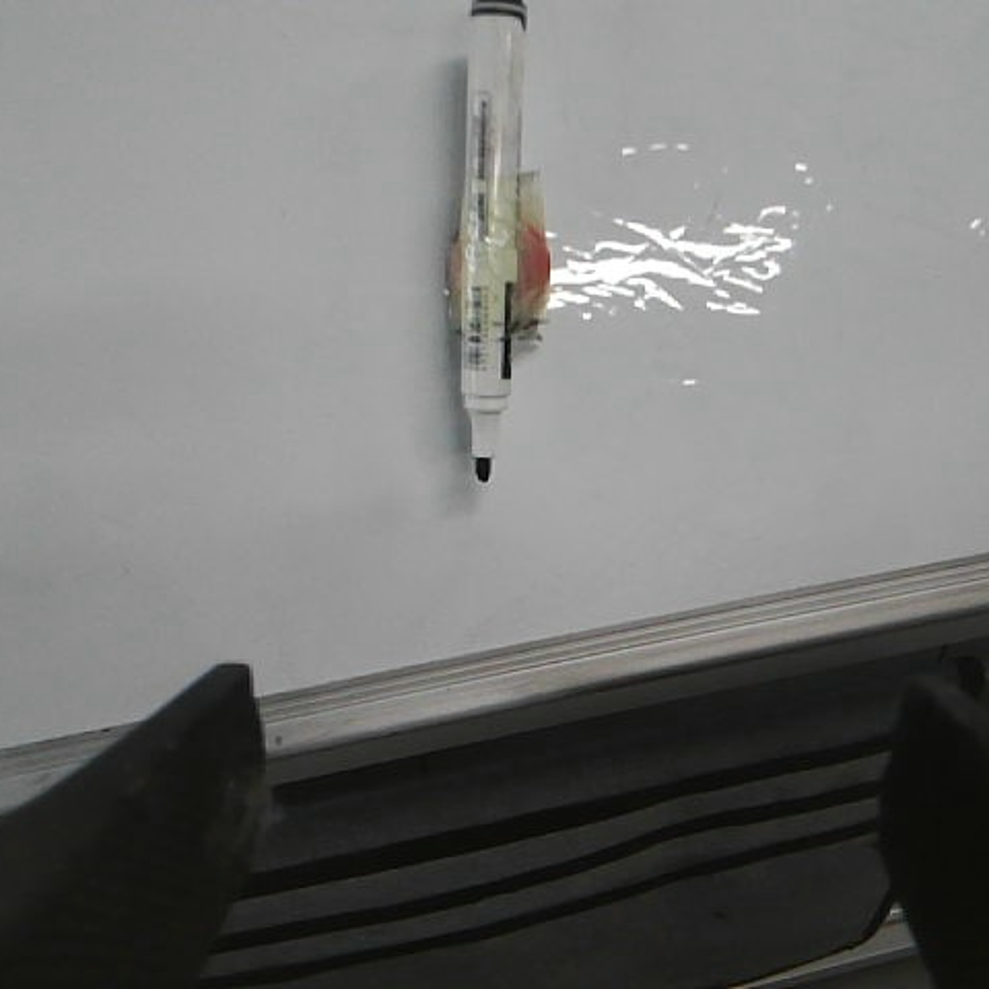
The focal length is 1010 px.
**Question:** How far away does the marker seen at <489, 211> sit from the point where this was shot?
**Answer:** The marker seen at <489, 211> appears at a camera distance of 290 mm.

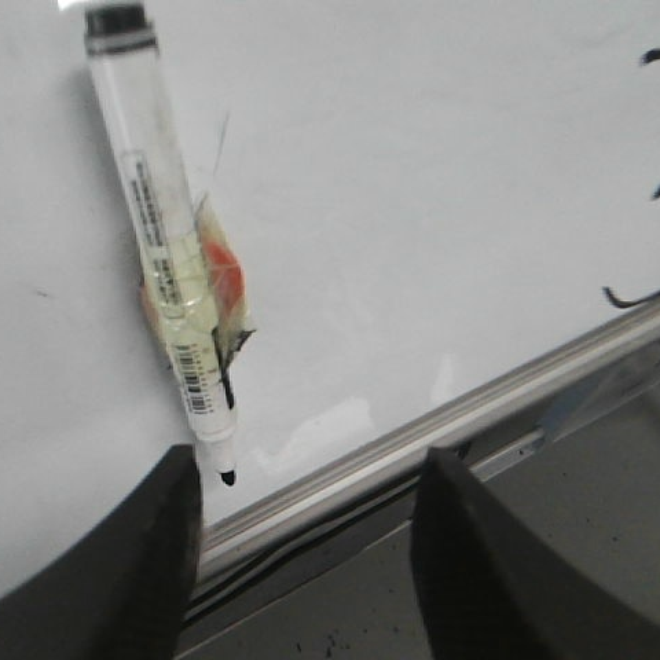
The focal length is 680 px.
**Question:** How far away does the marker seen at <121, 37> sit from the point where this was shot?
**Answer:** The marker seen at <121, 37> appears at a camera distance of 148 mm.

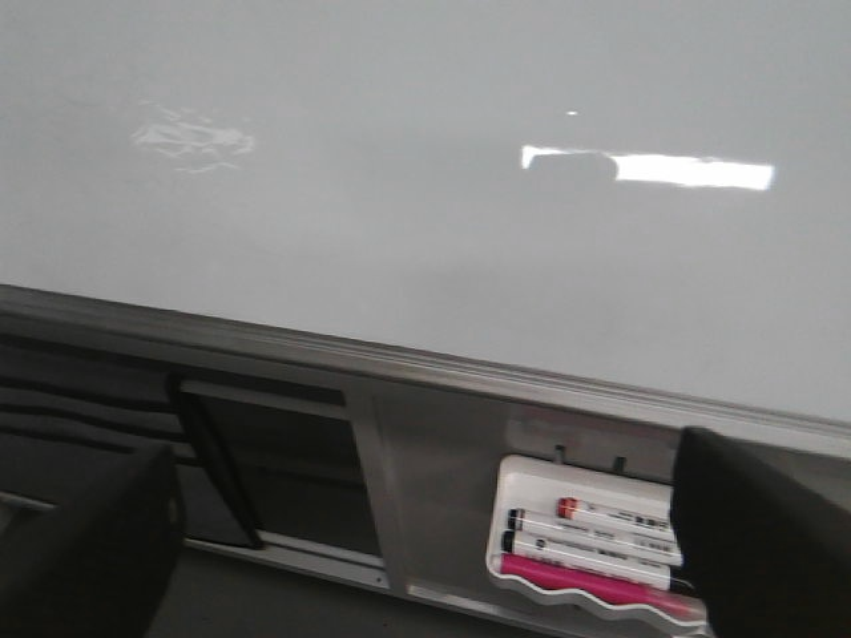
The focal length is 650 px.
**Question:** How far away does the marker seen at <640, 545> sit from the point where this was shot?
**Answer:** The marker seen at <640, 545> appears at a camera distance of 428 mm.

